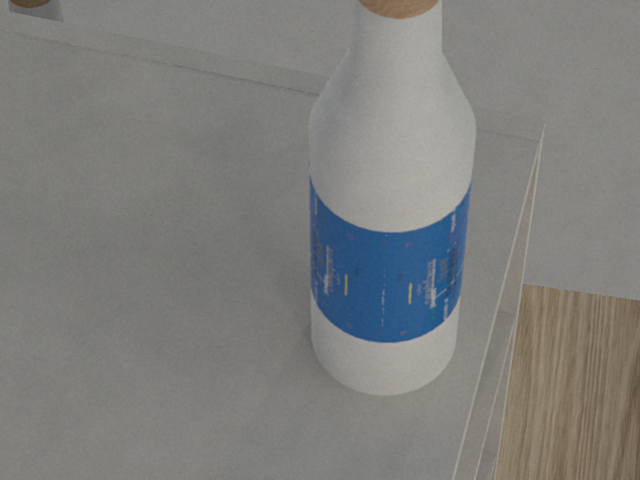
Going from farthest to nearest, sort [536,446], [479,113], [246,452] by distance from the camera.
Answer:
[536,446], [479,113], [246,452]

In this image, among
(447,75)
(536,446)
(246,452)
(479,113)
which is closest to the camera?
(447,75)

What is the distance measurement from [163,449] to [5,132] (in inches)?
6.98

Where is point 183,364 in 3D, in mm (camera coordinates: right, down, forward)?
(-56, 51, 848)

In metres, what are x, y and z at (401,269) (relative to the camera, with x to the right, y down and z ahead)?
(0.030, 0.011, 0.765)

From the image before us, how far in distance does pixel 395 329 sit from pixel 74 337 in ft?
0.467

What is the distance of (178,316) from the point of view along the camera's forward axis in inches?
33.90

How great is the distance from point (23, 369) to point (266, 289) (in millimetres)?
106

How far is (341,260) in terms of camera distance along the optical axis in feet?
2.527

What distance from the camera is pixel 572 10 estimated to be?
2725 mm

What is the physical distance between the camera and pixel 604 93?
264.5 centimetres

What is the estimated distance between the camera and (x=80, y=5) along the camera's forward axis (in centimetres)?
273.2

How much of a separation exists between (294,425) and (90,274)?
11.3 cm

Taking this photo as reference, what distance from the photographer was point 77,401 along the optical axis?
2.749 feet

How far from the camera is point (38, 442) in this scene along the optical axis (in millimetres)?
827

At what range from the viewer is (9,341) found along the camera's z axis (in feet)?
2.803

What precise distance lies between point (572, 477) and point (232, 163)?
48.3cm

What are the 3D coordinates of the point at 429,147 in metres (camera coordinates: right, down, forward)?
(0.038, -0.032, 0.718)

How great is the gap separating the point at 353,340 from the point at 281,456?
5.6cm

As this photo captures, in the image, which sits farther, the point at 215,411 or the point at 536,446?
the point at 536,446

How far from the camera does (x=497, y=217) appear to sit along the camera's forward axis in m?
0.889
